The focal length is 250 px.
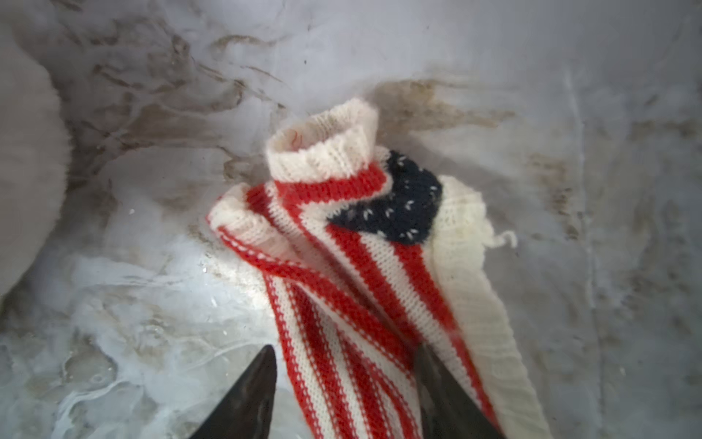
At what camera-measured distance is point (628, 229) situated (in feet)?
0.308

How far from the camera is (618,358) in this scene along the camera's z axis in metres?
0.097

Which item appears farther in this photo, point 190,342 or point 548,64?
point 190,342

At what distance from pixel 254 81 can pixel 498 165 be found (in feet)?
0.367

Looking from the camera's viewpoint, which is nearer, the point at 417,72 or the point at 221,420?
the point at 221,420

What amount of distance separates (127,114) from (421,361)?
0.171 m

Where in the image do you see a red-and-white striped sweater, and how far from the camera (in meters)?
[360,247], 0.087 meters

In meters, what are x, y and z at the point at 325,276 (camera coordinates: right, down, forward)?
(-0.007, 0.021, 0.091)

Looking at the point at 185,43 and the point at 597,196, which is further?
the point at 185,43

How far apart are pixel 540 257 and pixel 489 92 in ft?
0.214

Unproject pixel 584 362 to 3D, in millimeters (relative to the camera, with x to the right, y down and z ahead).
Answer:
(96, 55, 99)

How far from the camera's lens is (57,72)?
130 mm

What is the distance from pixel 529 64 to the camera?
0.315ft

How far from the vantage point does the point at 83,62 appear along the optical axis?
0.128 m

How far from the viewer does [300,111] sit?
0.365 ft

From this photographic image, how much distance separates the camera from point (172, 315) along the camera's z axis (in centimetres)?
12.8

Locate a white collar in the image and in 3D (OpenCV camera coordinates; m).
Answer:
(322,148), at (-0.007, -0.019, 0.073)

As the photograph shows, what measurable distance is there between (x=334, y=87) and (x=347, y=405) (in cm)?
12.6

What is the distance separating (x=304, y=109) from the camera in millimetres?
111
